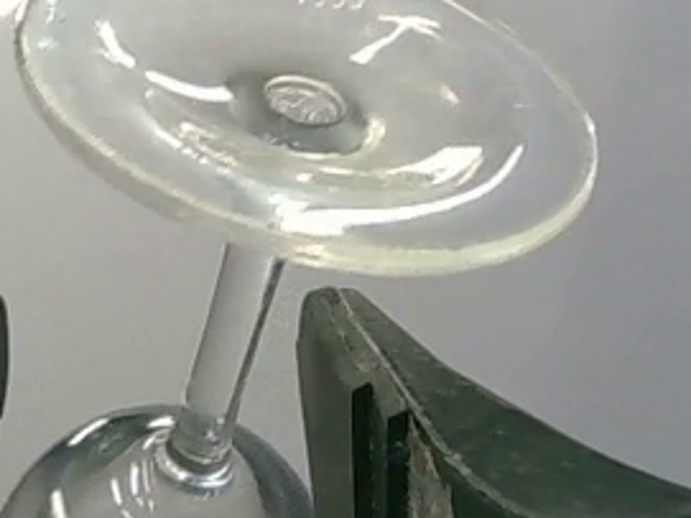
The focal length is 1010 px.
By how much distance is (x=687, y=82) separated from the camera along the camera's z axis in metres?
0.588

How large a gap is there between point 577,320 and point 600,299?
0.017 m

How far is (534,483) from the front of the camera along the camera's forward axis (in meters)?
0.078

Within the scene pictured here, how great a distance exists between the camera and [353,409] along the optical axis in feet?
0.348

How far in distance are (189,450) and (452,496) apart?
0.093m

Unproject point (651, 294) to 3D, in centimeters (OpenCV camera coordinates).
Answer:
(16.9, 1.9, 59.2)

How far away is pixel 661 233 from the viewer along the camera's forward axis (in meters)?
0.591

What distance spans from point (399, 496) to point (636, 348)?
532 mm

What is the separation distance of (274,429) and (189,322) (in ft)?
0.291

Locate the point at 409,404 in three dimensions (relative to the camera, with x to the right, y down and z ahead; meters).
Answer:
(0.006, 0.014, 0.098)

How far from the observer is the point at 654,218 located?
1.943 feet

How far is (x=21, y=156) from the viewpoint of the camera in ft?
2.295

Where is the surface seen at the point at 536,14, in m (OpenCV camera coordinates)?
(0.113, -0.147, 0.612)

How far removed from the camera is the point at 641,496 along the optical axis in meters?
0.075

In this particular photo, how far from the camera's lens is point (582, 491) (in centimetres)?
7.6

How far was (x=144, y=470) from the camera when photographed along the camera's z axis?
16.2 cm
